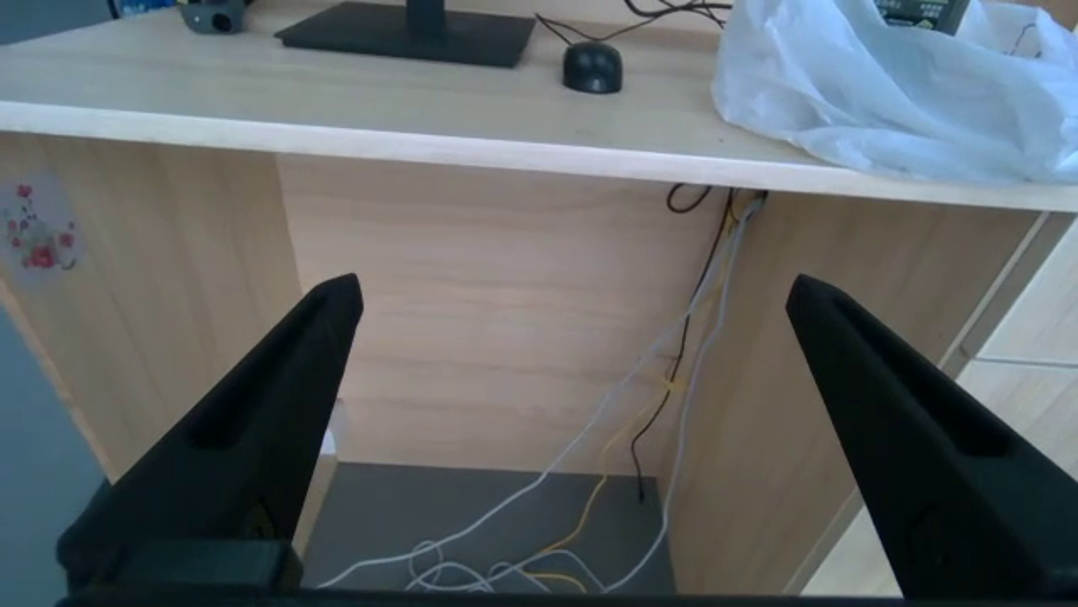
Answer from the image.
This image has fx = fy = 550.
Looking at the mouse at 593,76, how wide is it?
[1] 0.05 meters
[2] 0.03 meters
1
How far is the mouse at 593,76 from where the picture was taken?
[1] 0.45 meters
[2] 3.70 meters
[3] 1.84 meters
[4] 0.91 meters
1
